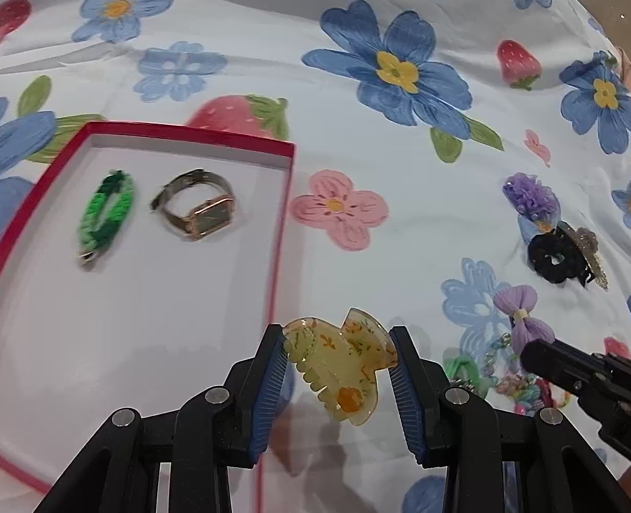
How much farther the spot at column 374, row 7 is than the spot at column 230, row 171 from the camera: twelve centimetres.
Between the shallow red-rimmed box seen at column 220, row 292 and the spot at column 496, row 37, the greater distance from the camera belongs to the spot at column 496, row 37.
The spot at column 183, row 305 lies at roughly twenty centimetres from the camera.
The depth gap between the spot at column 63, row 310 and the farther spot at column 579, row 225 is twenty-five centimetres.
The real-world distance between the shallow red-rimmed box seen at column 220, row 292 and the spot at column 496, row 37 is approximately sixty-three centimetres.
In this image, the depth of the spot at column 297, row 313 is roughly twenty-one centimetres.
Going straight from the spot at column 374, row 7 to the spot at column 579, row 225 covers forty-nine centimetres.
